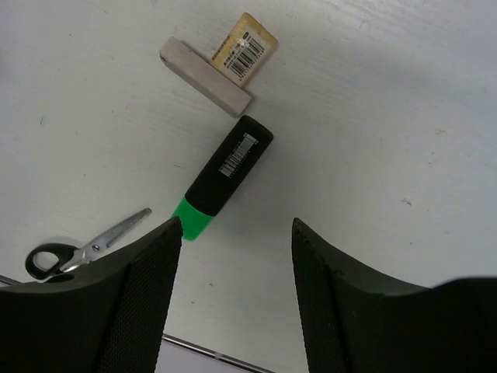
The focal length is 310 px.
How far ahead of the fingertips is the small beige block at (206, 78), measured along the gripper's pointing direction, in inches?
About 2.8 in
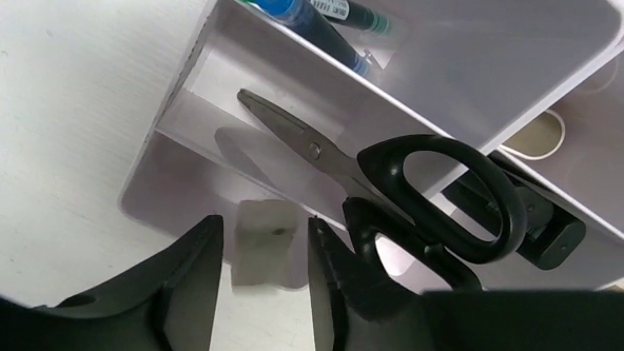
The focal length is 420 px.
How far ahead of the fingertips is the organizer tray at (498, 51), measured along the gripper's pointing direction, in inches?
About 1.6 in
